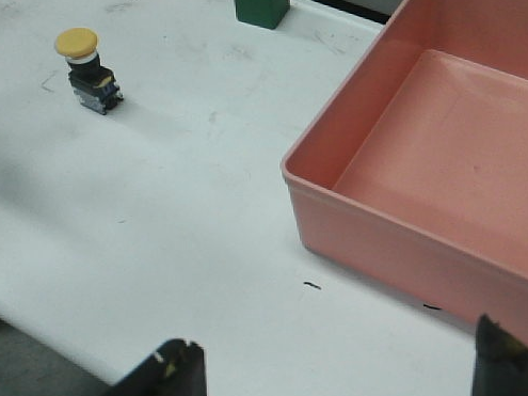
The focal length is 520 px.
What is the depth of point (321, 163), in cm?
43.5
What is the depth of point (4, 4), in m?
0.636
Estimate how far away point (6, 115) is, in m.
0.533
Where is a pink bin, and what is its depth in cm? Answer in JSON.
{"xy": [476, 167], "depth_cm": 50.1}
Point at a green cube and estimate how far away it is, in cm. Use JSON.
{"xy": [262, 5], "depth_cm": 59.6}
